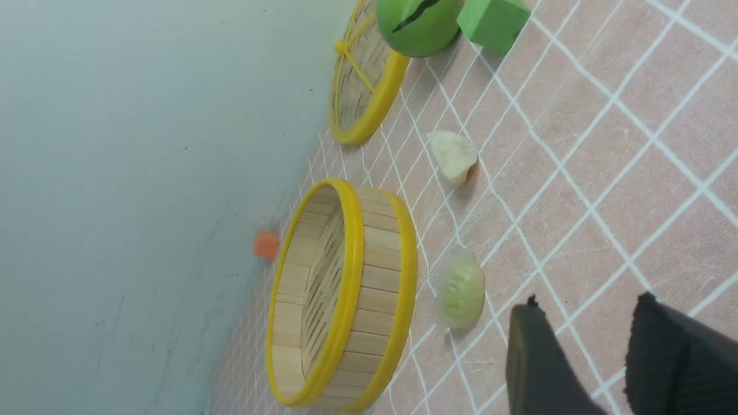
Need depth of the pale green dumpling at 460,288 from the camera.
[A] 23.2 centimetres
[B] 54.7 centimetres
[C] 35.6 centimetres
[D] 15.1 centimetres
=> C
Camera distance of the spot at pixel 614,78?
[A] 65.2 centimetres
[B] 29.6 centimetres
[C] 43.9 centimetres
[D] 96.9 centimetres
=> B
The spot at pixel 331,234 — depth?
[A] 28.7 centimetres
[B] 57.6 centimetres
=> B
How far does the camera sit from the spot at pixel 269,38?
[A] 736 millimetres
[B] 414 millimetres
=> A
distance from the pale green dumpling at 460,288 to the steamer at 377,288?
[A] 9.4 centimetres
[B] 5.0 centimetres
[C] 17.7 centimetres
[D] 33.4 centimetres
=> A
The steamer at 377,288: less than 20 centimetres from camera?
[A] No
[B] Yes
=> A
